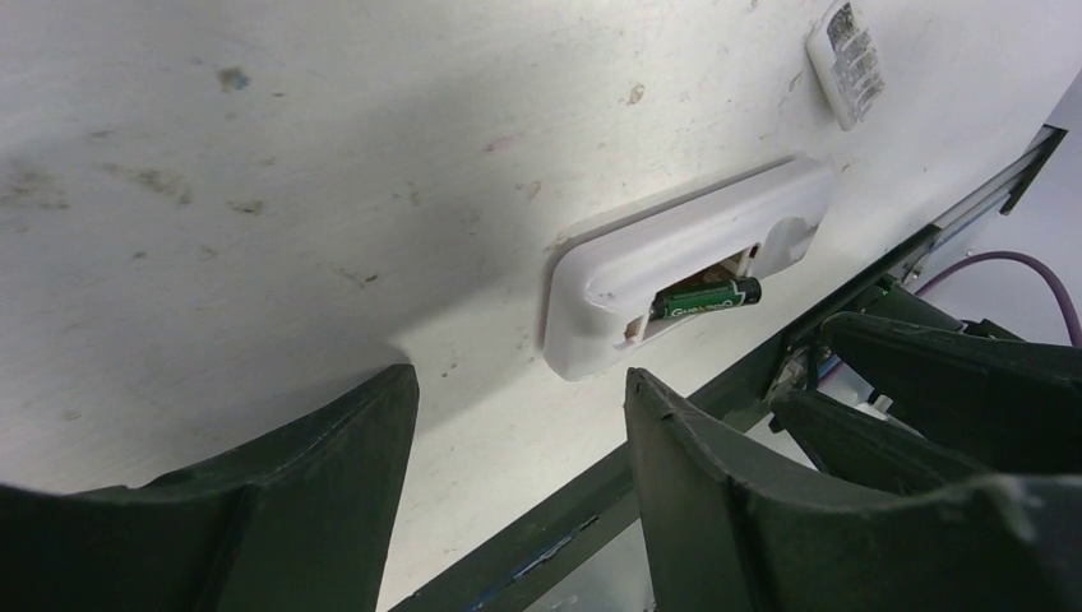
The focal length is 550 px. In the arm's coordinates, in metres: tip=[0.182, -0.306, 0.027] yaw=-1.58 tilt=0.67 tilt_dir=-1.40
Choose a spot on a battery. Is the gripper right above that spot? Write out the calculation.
Battery: pixel (738, 292)
Spot straight below the gripper: (479, 333)
Gap right in the picture: about 0.085 m
Gap up in the picture: about -0.011 m (as if seen from straight overhead; perspective puts the point's pixel above the landing spot)
Picture right, in the arm's axes = (cos(yaw), sin(yaw)) = (cos(-1.58), sin(-1.58)) = (-0.009, -1.000)
Picture up, in the arm's axes = (-sin(yaw), cos(yaw)) = (1.000, -0.009)
Move = gap right * picture right + gap up * picture up = 0.085 * (-0.009, -1.000) + (-0.011) * (1.000, -0.009) = (-0.012, -0.085) m
New position = tip + move = (0.182, -0.306) + (-0.012, -0.085) = (0.170, -0.391) m
Length of the move = sqrt((-0.012)^2 + (-0.085)^2) = 0.086 m
Lined up (within 0.02 m)? 0.086 >= 0.02, so no
